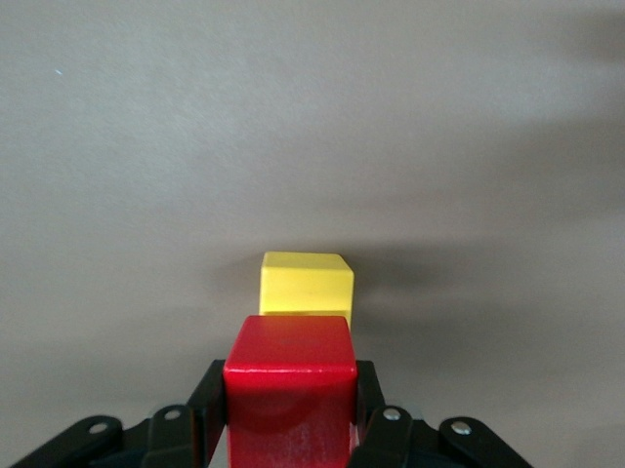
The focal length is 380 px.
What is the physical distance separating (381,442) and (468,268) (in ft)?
0.613

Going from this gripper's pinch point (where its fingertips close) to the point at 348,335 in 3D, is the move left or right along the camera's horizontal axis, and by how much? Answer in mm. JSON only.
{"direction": "right", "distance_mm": 25}

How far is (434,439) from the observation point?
110 millimetres

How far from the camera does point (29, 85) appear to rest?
0.729 feet

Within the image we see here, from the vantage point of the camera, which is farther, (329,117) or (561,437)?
(561,437)

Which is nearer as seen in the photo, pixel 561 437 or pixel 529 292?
pixel 529 292

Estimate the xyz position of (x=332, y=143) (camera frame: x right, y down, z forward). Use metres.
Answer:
(0.011, -0.060, 0.241)

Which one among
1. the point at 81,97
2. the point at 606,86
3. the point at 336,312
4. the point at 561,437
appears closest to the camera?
the point at 336,312

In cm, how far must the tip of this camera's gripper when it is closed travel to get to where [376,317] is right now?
11.0

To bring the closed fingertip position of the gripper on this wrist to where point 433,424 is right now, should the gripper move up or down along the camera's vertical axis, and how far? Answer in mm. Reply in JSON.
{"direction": "down", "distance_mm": 75}

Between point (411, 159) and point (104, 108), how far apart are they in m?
0.193

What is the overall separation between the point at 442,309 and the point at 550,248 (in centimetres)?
8.7

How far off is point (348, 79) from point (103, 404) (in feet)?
0.886

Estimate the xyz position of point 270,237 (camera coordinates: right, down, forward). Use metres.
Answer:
(-0.030, -0.001, 0.248)

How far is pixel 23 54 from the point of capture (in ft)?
0.720

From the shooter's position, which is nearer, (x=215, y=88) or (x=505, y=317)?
(x=215, y=88)

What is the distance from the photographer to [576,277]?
0.268 metres

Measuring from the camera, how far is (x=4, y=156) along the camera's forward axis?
0.227 meters

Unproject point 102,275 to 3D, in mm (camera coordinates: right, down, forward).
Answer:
(-138, 24, 243)

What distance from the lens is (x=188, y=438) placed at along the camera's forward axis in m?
0.103

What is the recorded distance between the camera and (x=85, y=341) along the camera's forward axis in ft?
0.815

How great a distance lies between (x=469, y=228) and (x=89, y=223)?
248mm

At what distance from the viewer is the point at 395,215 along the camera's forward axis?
0.251 m

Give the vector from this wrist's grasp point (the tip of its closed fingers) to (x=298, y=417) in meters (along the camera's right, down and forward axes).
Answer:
(0.004, 0.006, -0.022)

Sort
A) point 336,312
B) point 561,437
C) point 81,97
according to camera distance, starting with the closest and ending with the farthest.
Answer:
point 336,312 → point 81,97 → point 561,437

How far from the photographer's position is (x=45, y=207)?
23.3cm

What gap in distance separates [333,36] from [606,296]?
26.4 centimetres
